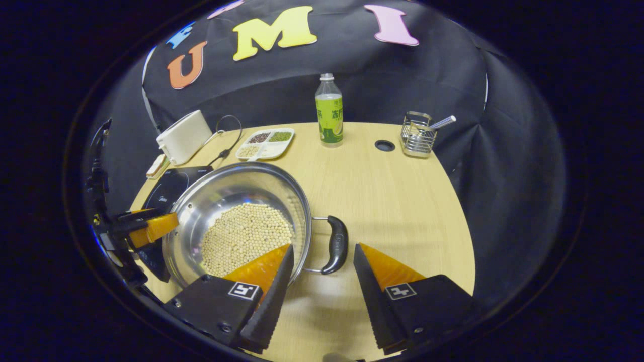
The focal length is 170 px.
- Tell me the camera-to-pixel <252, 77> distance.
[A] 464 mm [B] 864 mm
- A
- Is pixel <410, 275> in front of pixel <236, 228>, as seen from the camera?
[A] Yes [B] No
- A
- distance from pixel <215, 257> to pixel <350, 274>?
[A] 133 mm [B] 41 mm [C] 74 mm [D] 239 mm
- D
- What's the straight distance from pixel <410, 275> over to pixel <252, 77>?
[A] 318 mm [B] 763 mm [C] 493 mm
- B
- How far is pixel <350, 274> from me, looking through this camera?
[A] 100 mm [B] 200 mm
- B
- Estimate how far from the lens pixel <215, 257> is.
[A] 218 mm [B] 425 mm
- A
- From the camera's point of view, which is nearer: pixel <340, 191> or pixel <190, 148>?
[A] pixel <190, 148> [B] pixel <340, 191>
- B
